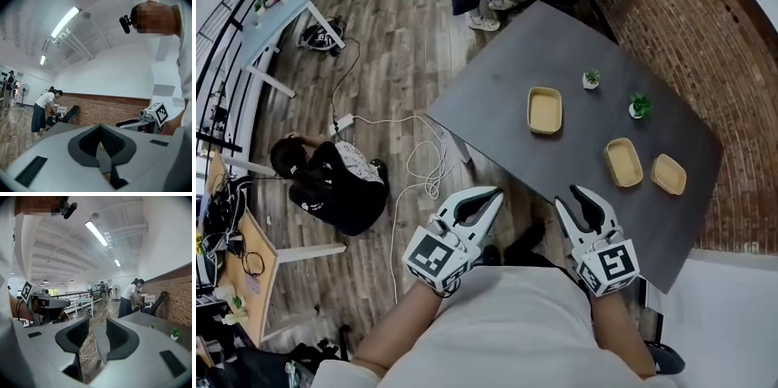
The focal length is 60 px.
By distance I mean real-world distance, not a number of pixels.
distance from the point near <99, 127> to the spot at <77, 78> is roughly 2.33 m
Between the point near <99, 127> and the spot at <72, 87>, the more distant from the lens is the spot at <72, 87>.
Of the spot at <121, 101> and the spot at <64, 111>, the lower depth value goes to the spot at <121, 101>.
